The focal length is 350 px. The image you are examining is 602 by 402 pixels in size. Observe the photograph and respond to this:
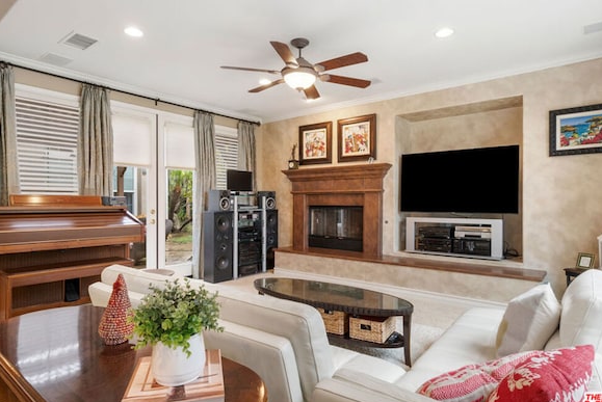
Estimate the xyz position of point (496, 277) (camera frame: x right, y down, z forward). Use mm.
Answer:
(2131, 841, 3819)

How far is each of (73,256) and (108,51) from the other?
7.18ft

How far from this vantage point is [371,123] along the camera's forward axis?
17.0ft

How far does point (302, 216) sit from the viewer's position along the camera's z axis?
583 cm

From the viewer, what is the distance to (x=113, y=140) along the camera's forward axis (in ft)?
14.6

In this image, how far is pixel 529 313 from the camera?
5.26ft

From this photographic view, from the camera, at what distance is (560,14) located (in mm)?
2889

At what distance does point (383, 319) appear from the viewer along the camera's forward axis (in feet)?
8.24

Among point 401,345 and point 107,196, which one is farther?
point 107,196

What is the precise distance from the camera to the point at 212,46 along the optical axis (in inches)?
135

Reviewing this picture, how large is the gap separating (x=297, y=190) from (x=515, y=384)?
16.6 ft

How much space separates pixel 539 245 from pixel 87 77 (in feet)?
18.2

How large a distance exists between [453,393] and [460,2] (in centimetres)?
278

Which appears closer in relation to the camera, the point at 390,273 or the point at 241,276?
the point at 390,273

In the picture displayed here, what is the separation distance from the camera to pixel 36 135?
3.80 m

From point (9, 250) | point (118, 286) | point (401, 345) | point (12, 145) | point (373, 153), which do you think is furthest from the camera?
point (373, 153)

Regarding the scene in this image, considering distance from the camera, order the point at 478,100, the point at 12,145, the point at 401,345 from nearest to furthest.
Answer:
the point at 401,345
the point at 12,145
the point at 478,100

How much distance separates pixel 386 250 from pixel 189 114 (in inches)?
141

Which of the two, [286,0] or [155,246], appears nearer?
[286,0]

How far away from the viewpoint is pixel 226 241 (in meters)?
5.30

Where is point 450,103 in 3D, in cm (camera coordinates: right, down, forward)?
(193, -126, 454)

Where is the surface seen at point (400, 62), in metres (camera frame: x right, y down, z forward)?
(1.10, -1.52, 3.88)

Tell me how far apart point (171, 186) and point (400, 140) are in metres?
3.46
